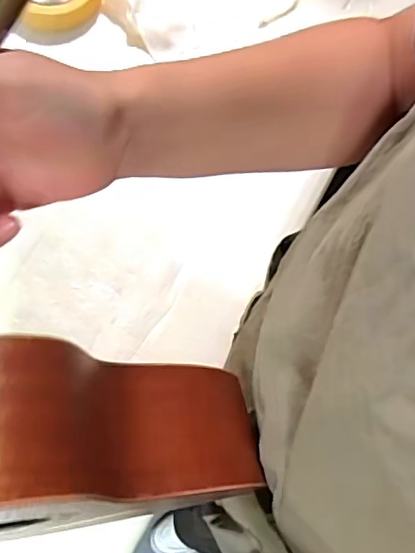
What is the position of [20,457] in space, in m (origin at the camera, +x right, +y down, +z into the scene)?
(-0.064, 0.062, 0.175)

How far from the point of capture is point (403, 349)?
0.185m

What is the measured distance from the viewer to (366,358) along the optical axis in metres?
0.200

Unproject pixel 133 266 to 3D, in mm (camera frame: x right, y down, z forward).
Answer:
(-68, -8, 489)

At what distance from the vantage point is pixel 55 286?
18.48 inches

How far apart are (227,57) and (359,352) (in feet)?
0.578

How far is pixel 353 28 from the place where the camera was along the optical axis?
0.332 metres

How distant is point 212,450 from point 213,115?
175 millimetres

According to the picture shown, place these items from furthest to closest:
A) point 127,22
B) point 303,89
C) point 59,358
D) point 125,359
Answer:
point 127,22 → point 125,359 → point 303,89 → point 59,358

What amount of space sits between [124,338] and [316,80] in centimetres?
26.0

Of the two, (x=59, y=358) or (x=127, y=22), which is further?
(x=127, y=22)

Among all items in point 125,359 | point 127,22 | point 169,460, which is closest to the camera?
point 169,460

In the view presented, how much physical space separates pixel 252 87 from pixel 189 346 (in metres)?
0.242

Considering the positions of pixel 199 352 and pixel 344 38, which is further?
pixel 199 352

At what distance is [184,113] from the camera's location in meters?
0.261

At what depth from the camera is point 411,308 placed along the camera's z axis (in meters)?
0.186

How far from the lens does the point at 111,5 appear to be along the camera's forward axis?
0.551m

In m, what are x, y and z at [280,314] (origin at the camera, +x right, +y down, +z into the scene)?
(0.042, 0.024, 0.335)

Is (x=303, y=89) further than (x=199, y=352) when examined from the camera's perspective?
No

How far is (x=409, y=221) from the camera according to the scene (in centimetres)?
19.2

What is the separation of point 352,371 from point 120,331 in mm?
294

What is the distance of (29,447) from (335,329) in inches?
4.98

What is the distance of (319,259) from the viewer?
0.304 metres
